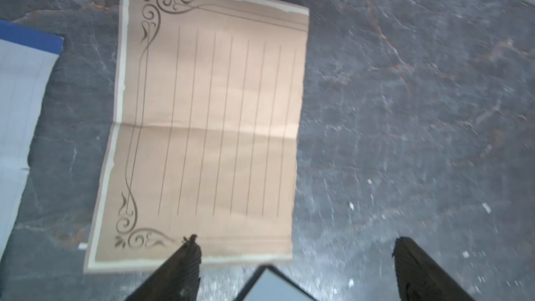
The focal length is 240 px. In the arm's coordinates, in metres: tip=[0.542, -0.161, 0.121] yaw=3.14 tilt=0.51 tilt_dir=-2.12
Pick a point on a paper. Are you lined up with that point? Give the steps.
Paper: pixel (199, 169)
Going straight down, the gripper lands at: (263, 184)
Error right in the image ≈ -0.046 m
Error up in the image ≈ 0.014 m
Image right, in the arm's axes = (cos(yaw), sin(yaw)) = (cos(3.14), sin(3.14)) = (-1.000, 0.002)
Image up, in the arm's axes = (-sin(yaw), cos(yaw)) = (-0.002, -1.000)
Move = error right * image right + error up * image up = -0.046 * (-1.000, 0.002) + 0.014 * (-0.002, -1.000) = (0.046, -0.014) m
Target = tip + move = (0.542, -0.161) + (0.046, -0.014) = (0.588, -0.175) m
Distance to move = sqrt(0.046^2 + (-0.014)^2) = 0.048 m
Lined up (within 0.02 m)? 0.048 >= 0.02, so no
